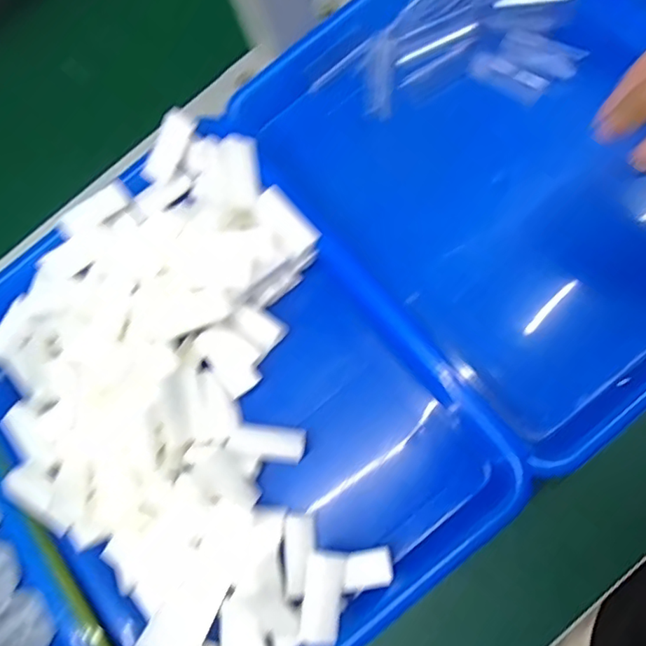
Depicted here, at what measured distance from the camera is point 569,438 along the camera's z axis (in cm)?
31.0

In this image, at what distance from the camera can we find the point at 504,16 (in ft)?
1.219

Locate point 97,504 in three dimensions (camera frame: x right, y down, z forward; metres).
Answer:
(-0.132, 0.107, 0.323)

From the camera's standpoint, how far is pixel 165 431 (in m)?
0.338

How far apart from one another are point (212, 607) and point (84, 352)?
0.173m

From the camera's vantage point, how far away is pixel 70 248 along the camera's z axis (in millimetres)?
373

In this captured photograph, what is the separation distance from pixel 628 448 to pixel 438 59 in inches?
11.76

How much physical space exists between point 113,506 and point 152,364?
86 millimetres

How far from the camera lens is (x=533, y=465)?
11.75 inches

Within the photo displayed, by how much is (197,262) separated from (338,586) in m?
0.210

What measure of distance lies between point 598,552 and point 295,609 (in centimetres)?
19.3

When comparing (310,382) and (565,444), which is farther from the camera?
(310,382)

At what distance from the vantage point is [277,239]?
344mm

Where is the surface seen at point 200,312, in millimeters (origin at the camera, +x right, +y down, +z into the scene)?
(-73, -6, 332)

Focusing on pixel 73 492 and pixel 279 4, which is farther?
pixel 279 4

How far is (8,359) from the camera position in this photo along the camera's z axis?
1.241 ft

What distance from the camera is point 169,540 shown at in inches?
12.47

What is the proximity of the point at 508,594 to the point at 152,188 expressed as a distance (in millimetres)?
356

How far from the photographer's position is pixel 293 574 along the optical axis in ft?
1.026

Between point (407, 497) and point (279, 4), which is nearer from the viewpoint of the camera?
point (407, 497)

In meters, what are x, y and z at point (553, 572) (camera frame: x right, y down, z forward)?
(0.145, 0.157, 0.326)
